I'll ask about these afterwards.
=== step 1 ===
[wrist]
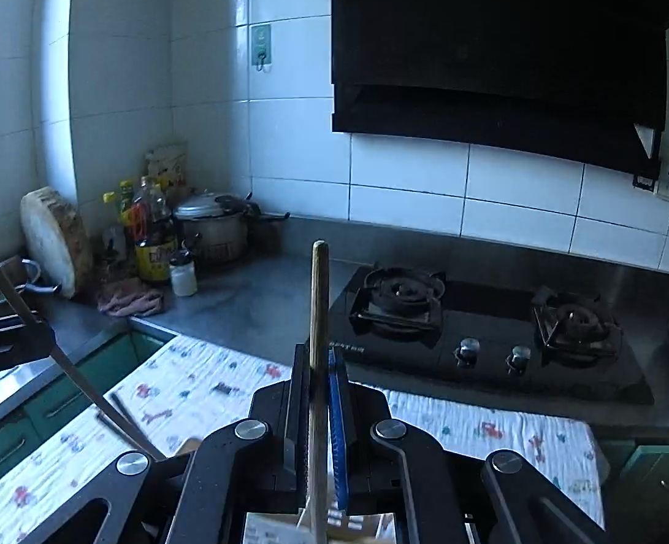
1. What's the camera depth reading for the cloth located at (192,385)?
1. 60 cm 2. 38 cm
1. 60 cm
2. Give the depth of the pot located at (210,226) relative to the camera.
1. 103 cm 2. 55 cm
1. 103 cm
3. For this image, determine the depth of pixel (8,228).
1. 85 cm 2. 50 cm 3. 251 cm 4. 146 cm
1. 85 cm
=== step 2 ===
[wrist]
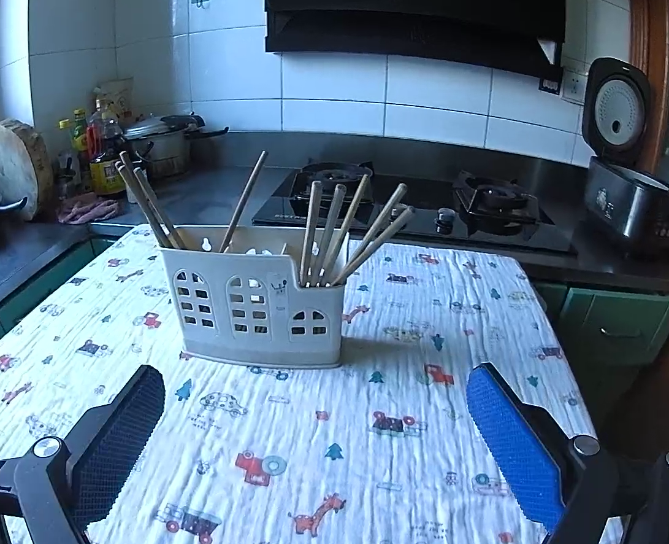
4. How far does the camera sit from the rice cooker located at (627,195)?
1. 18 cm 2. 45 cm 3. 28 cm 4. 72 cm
4. 72 cm
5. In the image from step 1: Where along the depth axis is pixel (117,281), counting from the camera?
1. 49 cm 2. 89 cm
2. 89 cm
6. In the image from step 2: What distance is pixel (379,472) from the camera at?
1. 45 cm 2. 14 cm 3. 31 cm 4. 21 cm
3. 31 cm
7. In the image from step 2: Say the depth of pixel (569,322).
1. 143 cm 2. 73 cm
2. 73 cm
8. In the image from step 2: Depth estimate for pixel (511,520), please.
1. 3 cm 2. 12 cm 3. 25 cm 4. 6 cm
3. 25 cm
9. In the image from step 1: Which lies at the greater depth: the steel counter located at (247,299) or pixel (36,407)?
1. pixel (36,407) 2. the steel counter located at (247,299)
2. the steel counter located at (247,299)
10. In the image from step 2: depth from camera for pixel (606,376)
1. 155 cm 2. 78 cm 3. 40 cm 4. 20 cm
2. 78 cm
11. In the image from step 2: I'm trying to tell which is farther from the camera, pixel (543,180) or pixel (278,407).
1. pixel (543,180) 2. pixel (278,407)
1. pixel (543,180)
